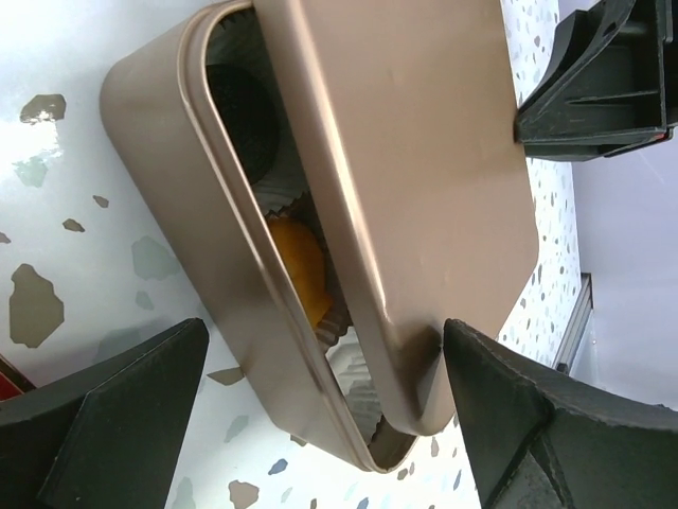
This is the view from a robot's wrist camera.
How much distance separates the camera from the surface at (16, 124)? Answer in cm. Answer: roughly 11.9 cm
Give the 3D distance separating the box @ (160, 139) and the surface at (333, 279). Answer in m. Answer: roughly 0.092 m
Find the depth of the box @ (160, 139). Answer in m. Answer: roughly 0.118 m
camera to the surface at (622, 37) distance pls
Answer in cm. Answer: roughly 23.3 cm
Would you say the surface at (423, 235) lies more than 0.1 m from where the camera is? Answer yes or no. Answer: yes
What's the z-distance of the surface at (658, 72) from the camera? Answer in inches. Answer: roughly 8.9 in
